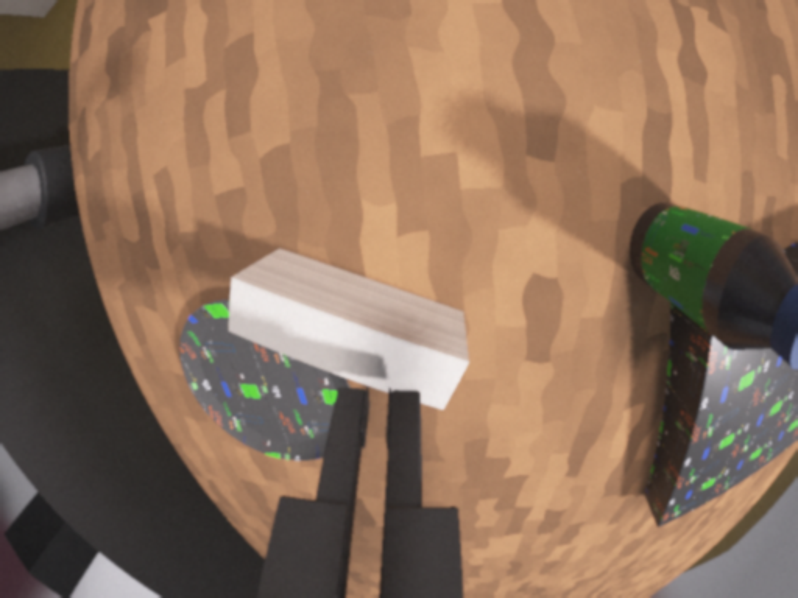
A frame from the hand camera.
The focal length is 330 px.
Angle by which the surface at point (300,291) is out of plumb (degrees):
0
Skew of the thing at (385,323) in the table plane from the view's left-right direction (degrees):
18
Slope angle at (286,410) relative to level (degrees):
0
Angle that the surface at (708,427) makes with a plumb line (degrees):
90
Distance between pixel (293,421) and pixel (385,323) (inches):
6
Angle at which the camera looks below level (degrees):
66
